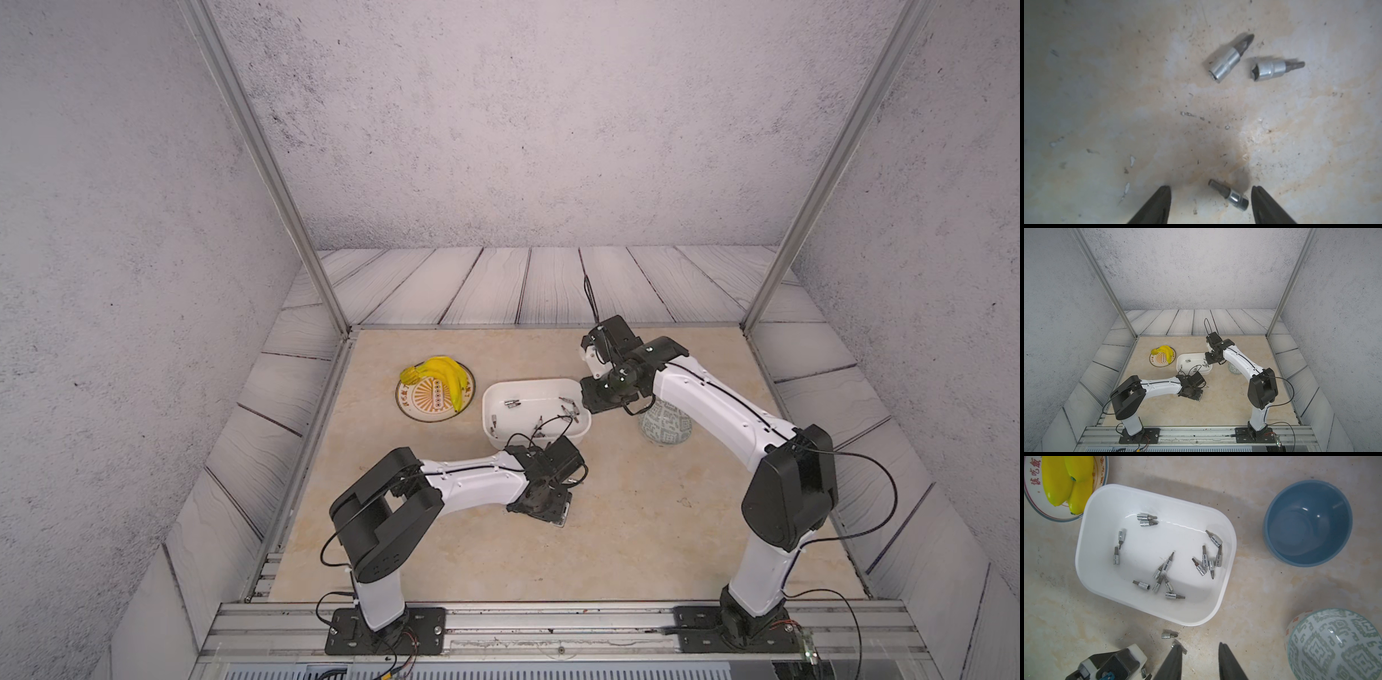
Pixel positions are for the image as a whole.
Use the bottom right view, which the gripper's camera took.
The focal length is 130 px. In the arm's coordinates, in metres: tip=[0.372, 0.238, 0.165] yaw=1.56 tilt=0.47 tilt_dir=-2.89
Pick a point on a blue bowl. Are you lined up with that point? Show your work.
Blue bowl: pixel (1337, 514)
Going straight down, the gripper lands at: (1209, 608)
Offset right in the image ≈ 0.186 m
Offset up in the image ≈ 0.133 m
Image right, in the arm's axes = (cos(yaw), sin(yaw)) = (cos(1.56), sin(1.56)) = (0.011, 1.000)
Image up, in the arm's axes = (-sin(yaw), cos(yaw)) = (-1.000, 0.011)
Move = offset right × image right + offset up × image up = 0.186 × (0.011, 1.000) + 0.133 × (-1.000, 0.011) = (-0.131, 0.187) m
Goal = tip + move = (0.372, 0.238) + (-0.131, 0.187) = (0.241, 0.425) m
Distance to move = √((-0.131)² + 0.187²) = 0.228 m
Lined up (within 0.02 m)? 0.228 ≥ 0.02, so no
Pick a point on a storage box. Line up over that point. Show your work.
Storage box: pixel (1143, 546)
Going straight down, the gripper lands at: (1209, 608)
Offset right in the image ≈ -0.140 m
Offset up in the image ≈ 0.098 m
Image right, in the arm's axes = (cos(yaw), sin(yaw)) = (cos(1.56), sin(1.56)) = (0.011, 1.000)
Image up, in the arm's axes = (-sin(yaw), cos(yaw)) = (-1.000, 0.011)
Move = offset right × image right + offset up × image up = -0.140 × (0.011, 1.000) + 0.098 × (-1.000, 0.011) = (-0.100, -0.139) m
Goal = tip + move = (0.372, 0.238) + (-0.100, -0.139) = (0.272, 0.099) m
Distance to move = √((-0.100)² + (-0.139)²) = 0.171 m
Lined up before the move (within 0.02 m)? 0.171 ≥ 0.02, so no
